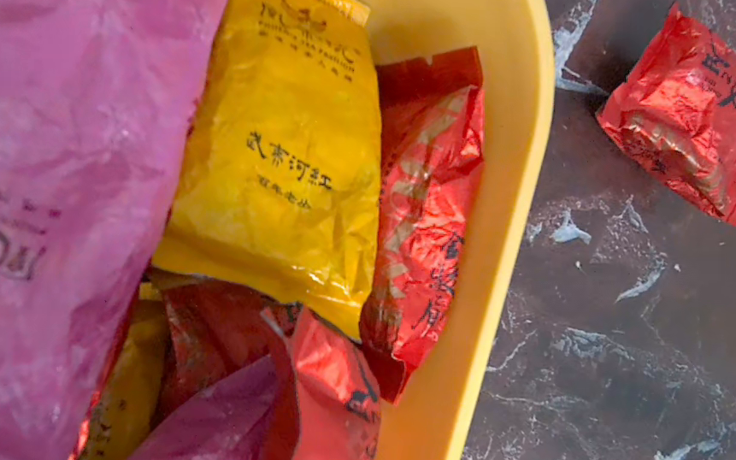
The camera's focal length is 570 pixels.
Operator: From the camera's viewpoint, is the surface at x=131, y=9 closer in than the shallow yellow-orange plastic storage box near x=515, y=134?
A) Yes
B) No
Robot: A
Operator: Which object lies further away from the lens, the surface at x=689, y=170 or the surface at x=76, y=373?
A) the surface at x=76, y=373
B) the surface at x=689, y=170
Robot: B
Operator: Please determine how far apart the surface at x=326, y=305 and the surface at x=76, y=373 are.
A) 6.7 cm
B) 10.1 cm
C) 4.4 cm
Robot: A
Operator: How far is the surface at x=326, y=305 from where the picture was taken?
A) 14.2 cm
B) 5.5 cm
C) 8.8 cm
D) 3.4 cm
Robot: A
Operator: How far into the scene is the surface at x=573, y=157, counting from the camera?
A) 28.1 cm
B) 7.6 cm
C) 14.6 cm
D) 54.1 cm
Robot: A
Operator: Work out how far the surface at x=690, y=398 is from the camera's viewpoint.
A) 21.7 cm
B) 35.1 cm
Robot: B
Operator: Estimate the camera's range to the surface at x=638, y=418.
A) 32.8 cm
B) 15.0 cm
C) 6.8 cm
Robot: A
